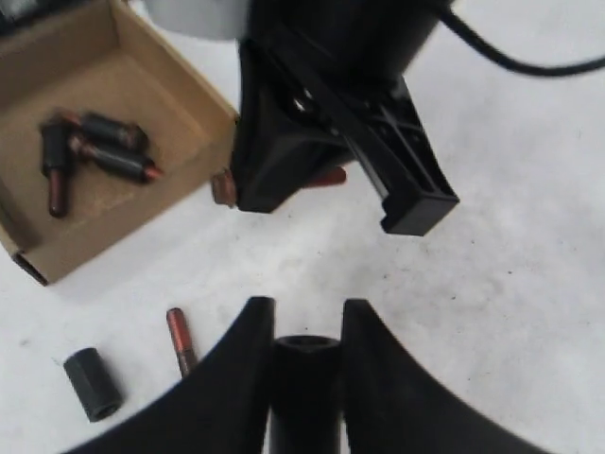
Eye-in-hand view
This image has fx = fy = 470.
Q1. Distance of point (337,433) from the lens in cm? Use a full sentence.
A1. From the lens, point (337,433) is about 10.7 centimeters away.

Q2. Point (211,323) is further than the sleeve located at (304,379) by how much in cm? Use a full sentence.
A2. Depth-wise, point (211,323) exceeds the sleeve located at (304,379) by 17.1 centimeters.

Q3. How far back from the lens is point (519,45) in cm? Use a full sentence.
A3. Relative to the camera, point (519,45) sits at a depth of 40.8 centimeters.

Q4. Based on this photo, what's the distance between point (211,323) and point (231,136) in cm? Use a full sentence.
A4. In the real scene, point (211,323) and point (231,136) are separated by 12.1 centimeters, point to point.

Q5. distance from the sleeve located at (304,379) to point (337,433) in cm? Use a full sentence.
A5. Between the sleeve located at (304,379) and point (337,433), the distance is 1.5 centimeters.

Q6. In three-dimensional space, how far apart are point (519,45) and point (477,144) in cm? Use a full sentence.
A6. As the crow flies, point (519,45) to point (477,144) is 12.2 centimeters.

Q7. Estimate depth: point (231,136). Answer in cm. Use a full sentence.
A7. From the lens, point (231,136) is about 30.9 centimeters away.

